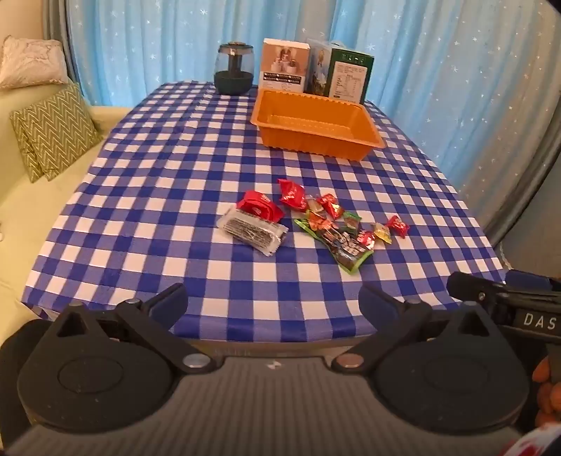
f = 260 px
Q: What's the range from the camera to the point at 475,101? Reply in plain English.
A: Depth: 30.3 in.
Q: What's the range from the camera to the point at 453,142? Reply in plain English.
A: The point at 453,142 sits about 36.2 in away.
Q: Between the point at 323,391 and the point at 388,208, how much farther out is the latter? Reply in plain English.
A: Just about 15.3 in.
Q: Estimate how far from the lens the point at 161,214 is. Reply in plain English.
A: Around 14.3 in.
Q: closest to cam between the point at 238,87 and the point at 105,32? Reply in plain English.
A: That would be the point at 238,87.
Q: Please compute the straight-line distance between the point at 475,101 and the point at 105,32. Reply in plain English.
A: Somewhere around 68.4 in.
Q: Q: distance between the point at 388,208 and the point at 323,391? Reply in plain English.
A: It comes to 17.3 in.
